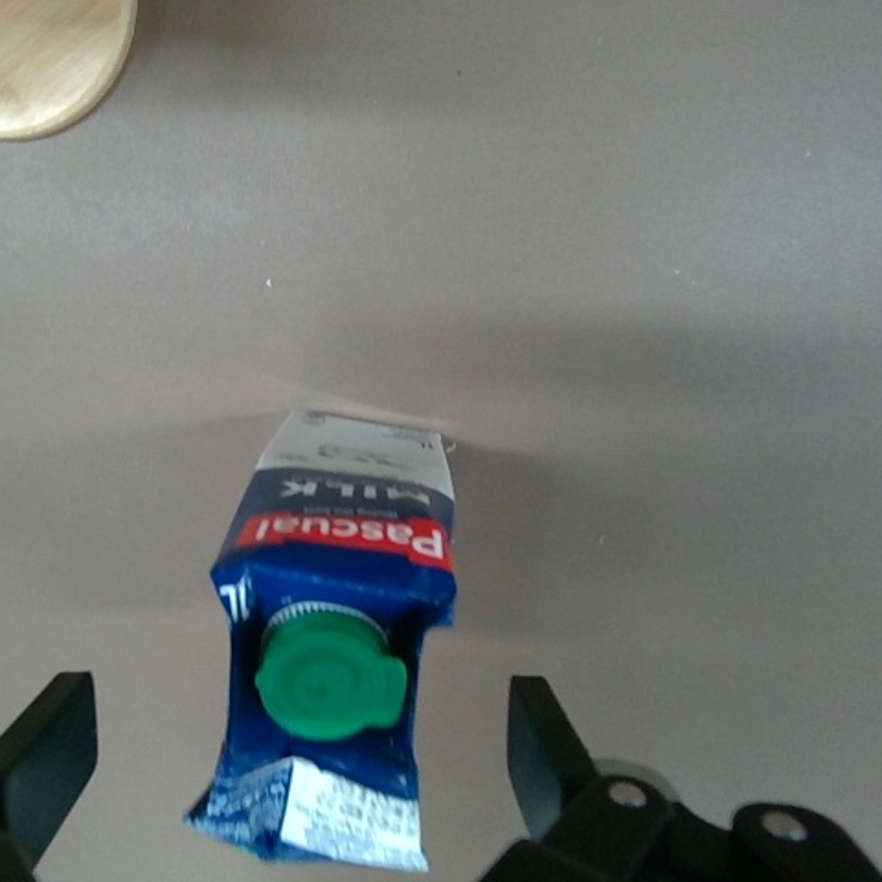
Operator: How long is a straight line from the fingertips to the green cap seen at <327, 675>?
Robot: 11 millimetres
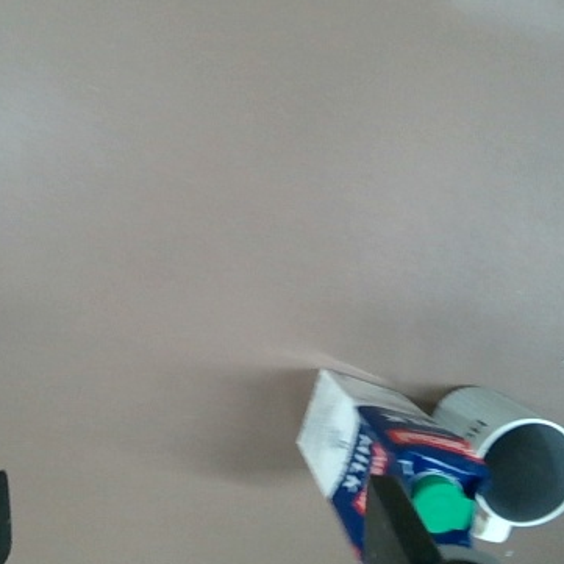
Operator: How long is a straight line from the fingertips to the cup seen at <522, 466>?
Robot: 431 millimetres
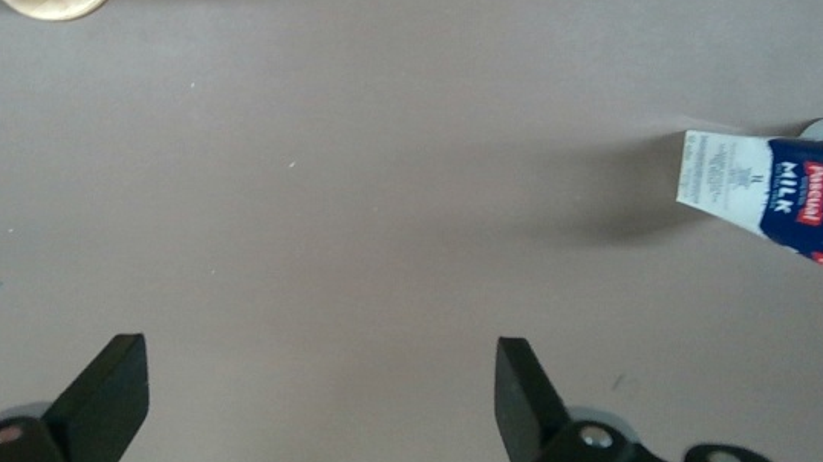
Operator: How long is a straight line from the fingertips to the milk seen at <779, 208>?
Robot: 441 millimetres
